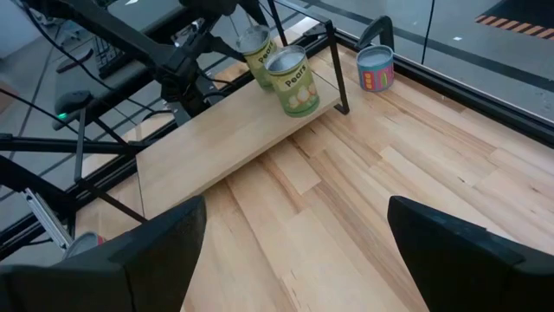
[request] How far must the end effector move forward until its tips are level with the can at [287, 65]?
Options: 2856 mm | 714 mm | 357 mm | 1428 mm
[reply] 357 mm
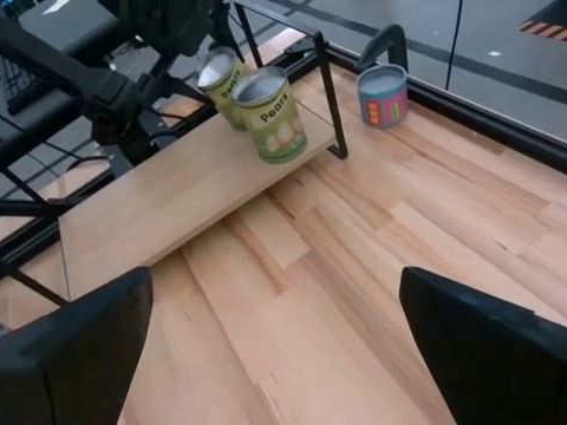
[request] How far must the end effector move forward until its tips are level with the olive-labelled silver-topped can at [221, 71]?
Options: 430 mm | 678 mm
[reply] 430 mm
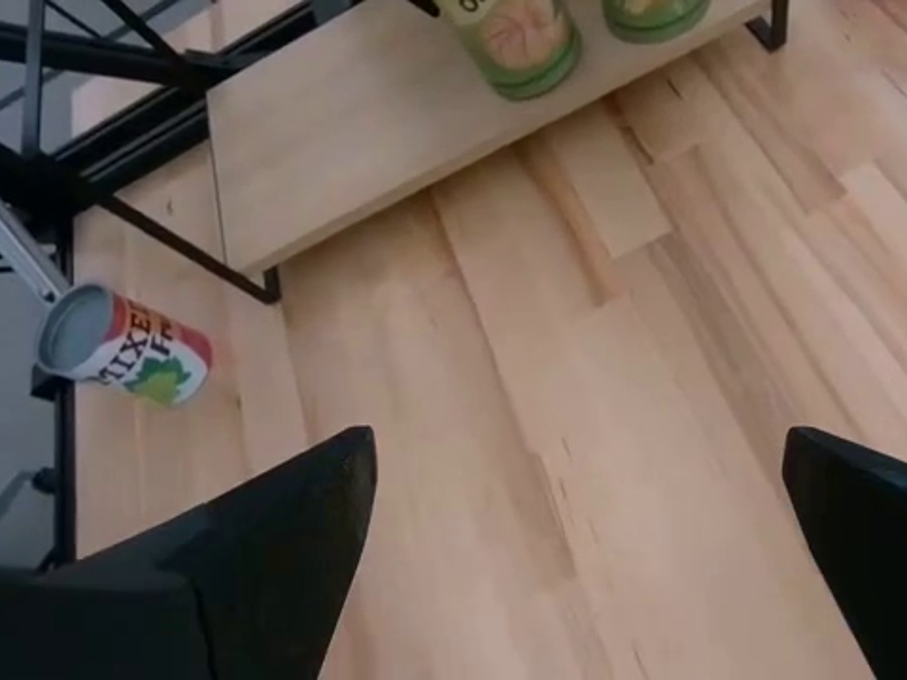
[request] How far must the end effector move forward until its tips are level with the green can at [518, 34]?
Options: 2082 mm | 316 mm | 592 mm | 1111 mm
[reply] 316 mm
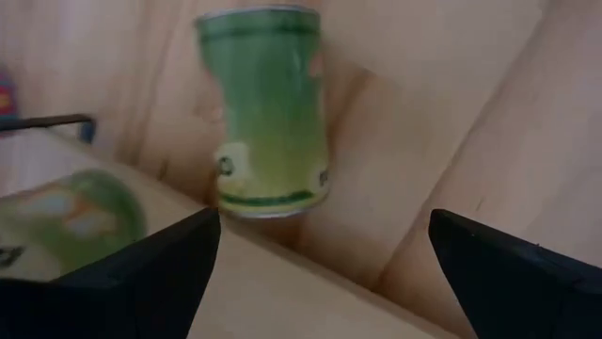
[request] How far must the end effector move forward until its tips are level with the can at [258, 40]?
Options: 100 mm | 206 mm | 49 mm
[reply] 49 mm
